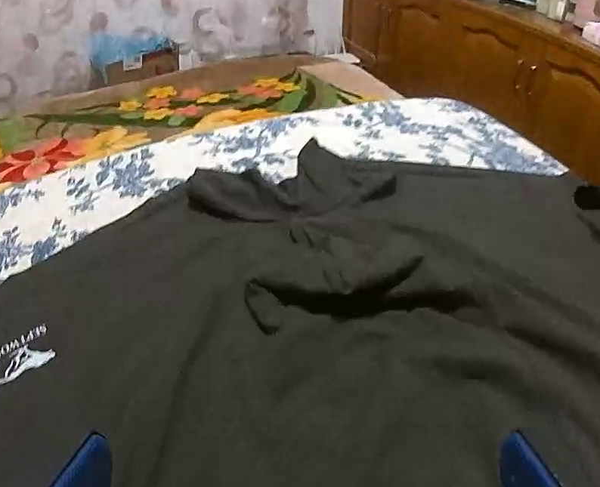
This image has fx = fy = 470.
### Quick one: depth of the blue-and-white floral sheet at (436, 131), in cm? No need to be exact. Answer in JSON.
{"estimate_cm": 40}

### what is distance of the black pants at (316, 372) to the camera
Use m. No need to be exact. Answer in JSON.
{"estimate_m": 0.19}

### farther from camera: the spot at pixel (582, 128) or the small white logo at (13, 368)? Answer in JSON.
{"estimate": "spot at pixel (582, 128)"}

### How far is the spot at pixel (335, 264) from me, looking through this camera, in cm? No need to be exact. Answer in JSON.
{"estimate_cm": 23}

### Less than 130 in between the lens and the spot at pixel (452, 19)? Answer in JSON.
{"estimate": true}

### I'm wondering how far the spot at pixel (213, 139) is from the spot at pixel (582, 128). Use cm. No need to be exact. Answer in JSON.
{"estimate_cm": 124}

